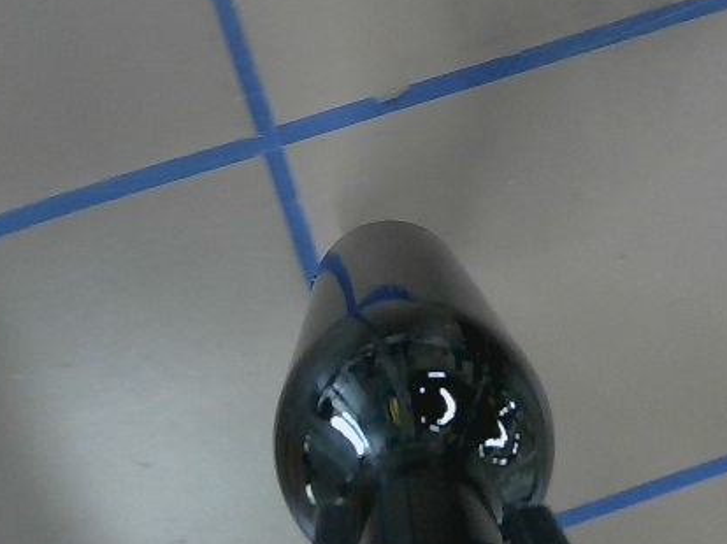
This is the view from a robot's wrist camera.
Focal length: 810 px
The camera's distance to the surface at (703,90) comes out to 0.395m.
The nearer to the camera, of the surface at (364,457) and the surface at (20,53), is the surface at (364,457).
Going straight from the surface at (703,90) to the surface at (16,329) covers 0.353m.
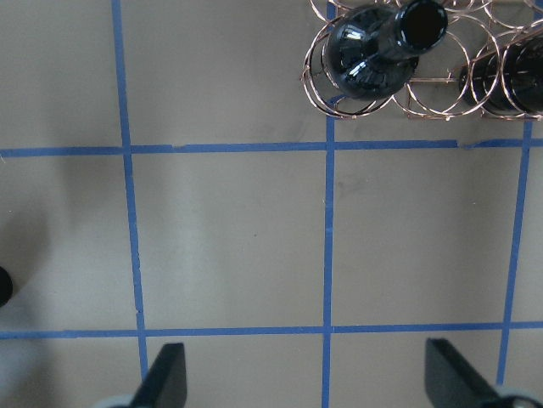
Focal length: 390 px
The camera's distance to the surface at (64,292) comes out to 0.503m.
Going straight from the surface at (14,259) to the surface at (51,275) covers 0.049m.
